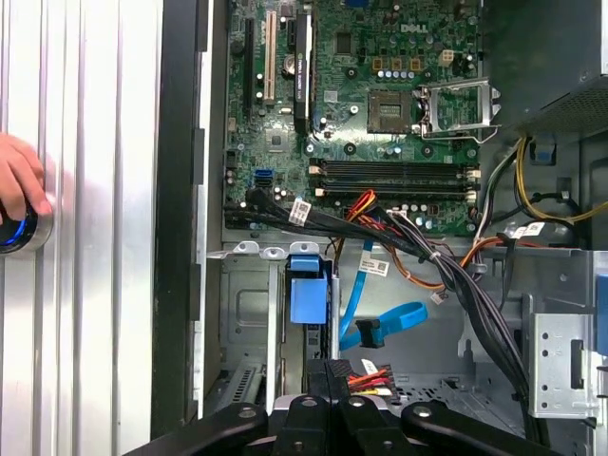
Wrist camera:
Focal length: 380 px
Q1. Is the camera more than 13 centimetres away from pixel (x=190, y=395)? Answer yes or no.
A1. Yes

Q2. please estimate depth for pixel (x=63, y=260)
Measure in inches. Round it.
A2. Close to 15 inches.

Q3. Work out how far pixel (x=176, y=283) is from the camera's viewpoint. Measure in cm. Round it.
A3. The depth is 20 centimetres.

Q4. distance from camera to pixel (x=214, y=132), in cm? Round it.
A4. Pixel (x=214, y=132) sits about 31 centimetres away.

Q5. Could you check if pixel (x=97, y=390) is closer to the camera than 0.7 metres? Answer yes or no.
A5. Yes

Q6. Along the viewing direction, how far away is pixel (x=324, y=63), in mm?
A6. About 369 millimetres.

